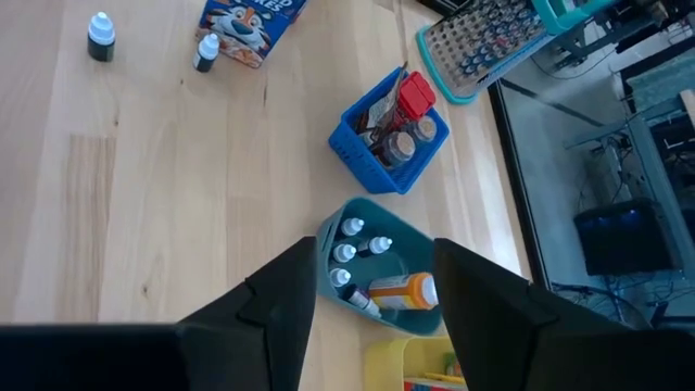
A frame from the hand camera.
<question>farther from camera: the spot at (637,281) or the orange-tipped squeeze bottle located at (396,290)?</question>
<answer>The spot at (637,281)</answer>
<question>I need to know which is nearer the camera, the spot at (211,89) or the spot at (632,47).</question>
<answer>The spot at (211,89)</answer>
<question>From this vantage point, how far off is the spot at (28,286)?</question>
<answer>244 mm</answer>
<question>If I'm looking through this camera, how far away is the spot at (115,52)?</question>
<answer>322 mm</answer>
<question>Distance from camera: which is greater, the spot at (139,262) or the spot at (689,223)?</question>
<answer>The spot at (689,223)</answer>
